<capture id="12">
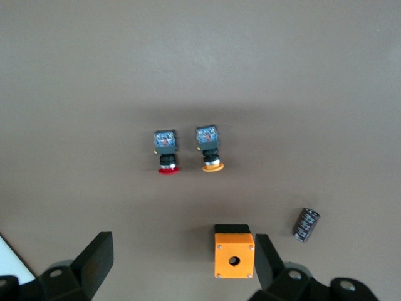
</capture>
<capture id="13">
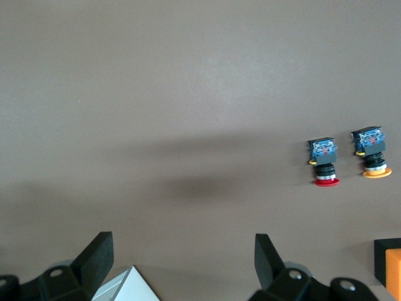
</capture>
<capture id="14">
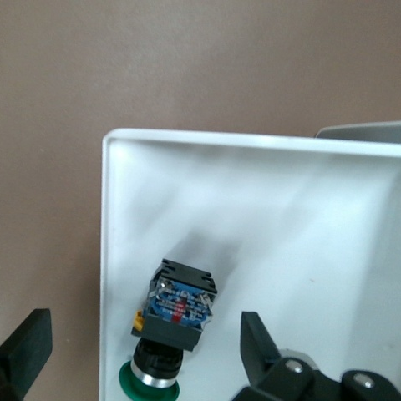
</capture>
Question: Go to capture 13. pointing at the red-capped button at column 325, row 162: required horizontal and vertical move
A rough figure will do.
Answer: 8 inches right, 1 inch up.

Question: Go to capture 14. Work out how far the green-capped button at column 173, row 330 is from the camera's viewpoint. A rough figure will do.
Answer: Roughly 7 inches.

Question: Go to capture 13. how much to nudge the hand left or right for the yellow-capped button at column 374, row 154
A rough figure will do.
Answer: 11 inches right.

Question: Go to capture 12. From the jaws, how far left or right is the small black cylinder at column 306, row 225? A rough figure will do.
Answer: 9 inches right.

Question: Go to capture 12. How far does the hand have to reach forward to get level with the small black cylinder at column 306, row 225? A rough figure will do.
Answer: Roughly 12 inches.

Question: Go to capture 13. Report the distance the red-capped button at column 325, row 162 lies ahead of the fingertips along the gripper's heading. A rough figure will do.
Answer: Roughly 9 inches.

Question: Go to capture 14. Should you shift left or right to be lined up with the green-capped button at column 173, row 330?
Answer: Right.

